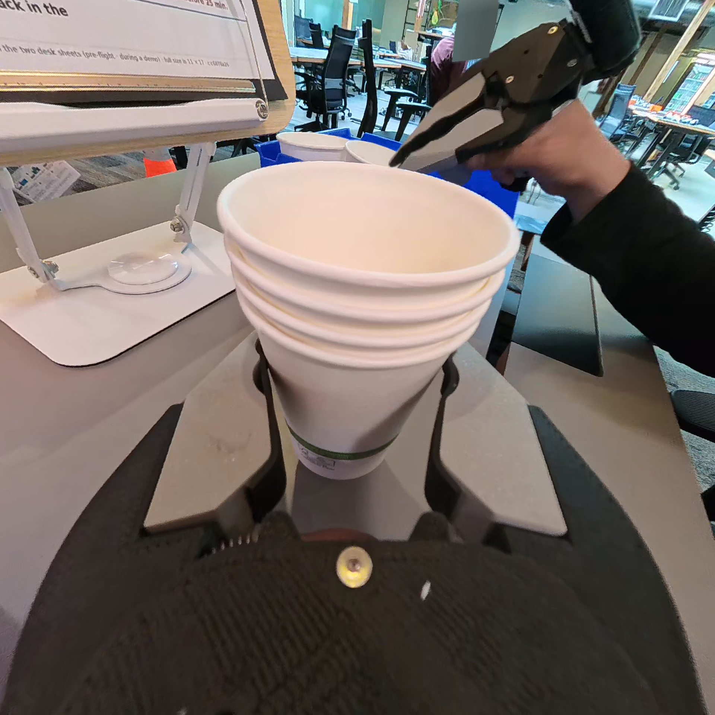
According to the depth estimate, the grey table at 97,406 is 0.211 m from the camera.
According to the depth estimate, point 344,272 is 0.063 m from the camera.
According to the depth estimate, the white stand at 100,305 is 0.273 m from the camera.
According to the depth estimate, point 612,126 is 4.487 m from the camera.
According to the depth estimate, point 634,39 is 0.213 m from the camera.
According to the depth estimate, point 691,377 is 1.575 m from the camera.
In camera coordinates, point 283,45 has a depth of 0.275 m.
